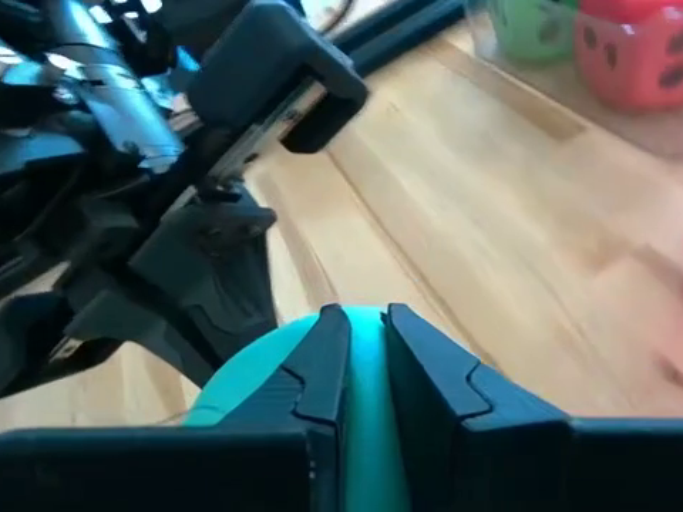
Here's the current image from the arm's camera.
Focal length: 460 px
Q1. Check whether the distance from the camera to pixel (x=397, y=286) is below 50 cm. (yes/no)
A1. yes

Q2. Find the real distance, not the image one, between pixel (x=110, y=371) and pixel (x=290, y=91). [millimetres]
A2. 316 mm

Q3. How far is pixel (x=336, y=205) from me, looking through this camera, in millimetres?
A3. 382 mm

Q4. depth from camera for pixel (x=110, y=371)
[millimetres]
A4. 359 mm

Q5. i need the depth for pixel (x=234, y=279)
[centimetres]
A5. 16.5 cm

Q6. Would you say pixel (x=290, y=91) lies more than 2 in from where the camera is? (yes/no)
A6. yes

